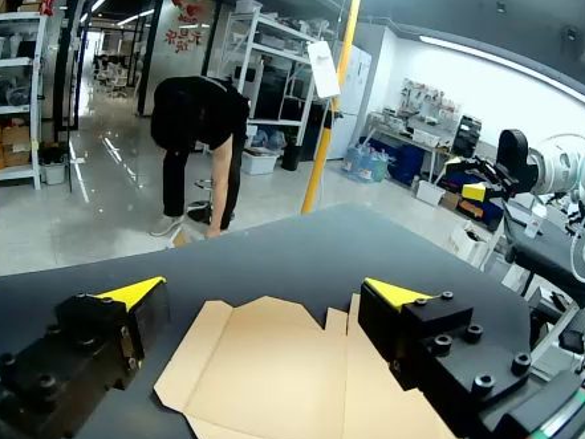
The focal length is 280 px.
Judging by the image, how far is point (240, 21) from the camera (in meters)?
2.615

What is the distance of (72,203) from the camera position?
63.55 inches

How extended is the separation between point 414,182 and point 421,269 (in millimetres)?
3856

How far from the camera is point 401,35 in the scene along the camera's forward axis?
13.495ft

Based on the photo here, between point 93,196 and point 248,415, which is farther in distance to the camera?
point 93,196

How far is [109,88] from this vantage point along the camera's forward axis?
3.461m

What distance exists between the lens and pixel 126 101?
3.504 m

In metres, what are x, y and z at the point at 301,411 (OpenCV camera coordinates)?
(0.017, 0.225, 0.269)

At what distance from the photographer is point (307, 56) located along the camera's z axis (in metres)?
3.234

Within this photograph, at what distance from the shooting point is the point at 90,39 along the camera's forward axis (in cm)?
294.6

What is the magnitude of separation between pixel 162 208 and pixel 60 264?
0.935 meters

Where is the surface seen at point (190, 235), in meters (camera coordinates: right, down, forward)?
(-0.678, 0.117, 1.790)

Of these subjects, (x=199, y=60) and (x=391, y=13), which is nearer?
(x=199, y=60)

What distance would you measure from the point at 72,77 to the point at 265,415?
229.7 centimetres

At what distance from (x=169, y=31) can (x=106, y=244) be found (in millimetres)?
2590

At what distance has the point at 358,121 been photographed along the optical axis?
14.739 ft

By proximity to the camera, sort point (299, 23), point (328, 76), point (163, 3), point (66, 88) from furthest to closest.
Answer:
1. point (299, 23)
2. point (163, 3)
3. point (66, 88)
4. point (328, 76)

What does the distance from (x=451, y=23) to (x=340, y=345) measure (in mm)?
5026

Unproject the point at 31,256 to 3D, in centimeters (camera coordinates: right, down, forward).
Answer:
(-145.6, 28.1, 106.4)

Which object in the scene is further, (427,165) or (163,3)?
(427,165)

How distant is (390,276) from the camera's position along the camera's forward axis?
1.859ft

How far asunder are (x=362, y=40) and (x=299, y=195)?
3.398 meters

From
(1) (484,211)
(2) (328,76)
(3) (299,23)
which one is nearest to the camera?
(2) (328,76)
